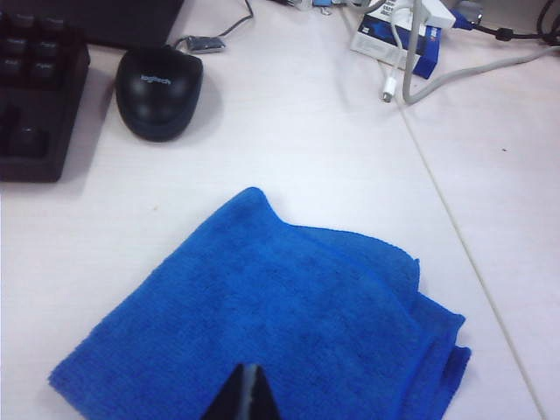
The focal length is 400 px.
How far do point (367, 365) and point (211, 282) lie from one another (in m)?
0.091

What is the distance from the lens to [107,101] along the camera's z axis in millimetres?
314

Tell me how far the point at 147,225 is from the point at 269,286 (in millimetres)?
90

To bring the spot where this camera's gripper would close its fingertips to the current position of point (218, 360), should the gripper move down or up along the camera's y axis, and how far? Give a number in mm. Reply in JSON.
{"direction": "down", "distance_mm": 31}

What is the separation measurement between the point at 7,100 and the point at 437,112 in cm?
37.3

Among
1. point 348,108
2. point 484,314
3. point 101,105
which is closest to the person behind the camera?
point 484,314

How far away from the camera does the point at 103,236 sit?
23.6 centimetres

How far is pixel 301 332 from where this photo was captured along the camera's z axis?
20.2 cm

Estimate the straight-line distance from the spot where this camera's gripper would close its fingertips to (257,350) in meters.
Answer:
0.103

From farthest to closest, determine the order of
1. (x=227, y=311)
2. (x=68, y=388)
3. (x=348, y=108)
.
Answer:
1. (x=348, y=108)
2. (x=227, y=311)
3. (x=68, y=388)

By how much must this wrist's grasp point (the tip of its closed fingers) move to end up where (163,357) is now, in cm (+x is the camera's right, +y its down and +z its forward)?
(-4.7, 2.8, 8.5)

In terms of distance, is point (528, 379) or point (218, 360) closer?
point (218, 360)

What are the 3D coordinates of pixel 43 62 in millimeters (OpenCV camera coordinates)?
(-163, -99, 266)

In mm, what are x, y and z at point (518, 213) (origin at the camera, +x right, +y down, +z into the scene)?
(195, 2, 338)

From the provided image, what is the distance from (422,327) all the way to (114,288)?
175 mm

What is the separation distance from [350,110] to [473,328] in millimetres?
222

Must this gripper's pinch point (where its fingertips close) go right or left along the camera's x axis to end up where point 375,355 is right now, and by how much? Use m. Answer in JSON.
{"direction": "right", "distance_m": 0.055}

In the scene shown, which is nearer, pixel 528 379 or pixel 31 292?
pixel 31 292

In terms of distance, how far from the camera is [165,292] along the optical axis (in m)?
0.199

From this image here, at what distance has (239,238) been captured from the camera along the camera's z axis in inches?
9.08

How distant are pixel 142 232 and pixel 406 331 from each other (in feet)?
0.544

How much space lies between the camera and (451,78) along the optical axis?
0.474m

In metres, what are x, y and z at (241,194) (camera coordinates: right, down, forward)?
(-0.028, -0.010, 0.245)

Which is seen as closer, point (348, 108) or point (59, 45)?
point (59, 45)

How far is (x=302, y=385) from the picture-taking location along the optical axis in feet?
0.605

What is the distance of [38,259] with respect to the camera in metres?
0.219

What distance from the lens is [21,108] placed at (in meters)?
0.250
